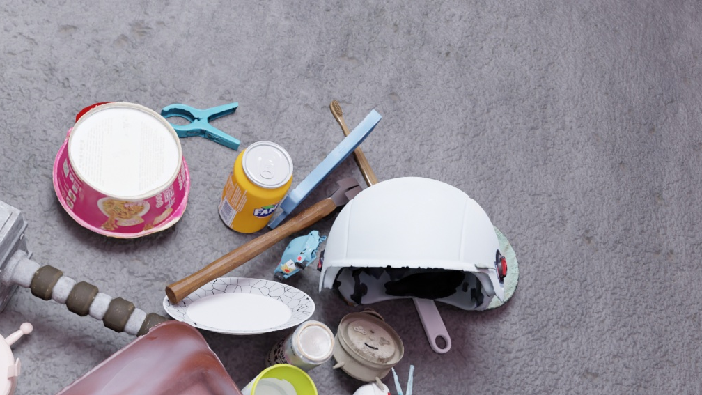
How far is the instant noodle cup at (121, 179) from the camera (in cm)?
82.2
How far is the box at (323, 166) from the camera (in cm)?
93.0
